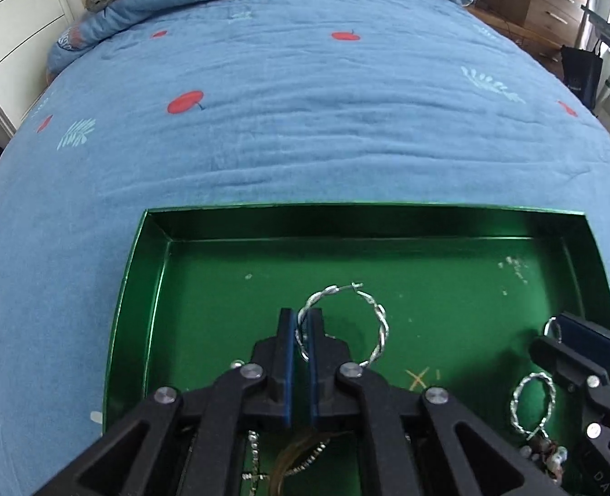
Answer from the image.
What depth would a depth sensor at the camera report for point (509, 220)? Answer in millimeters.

138 millimetres

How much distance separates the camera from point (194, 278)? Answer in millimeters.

154 millimetres

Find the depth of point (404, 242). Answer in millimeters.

156 millimetres

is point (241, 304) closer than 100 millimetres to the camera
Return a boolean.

false

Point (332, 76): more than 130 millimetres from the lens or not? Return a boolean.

true

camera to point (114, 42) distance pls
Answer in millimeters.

499 millimetres

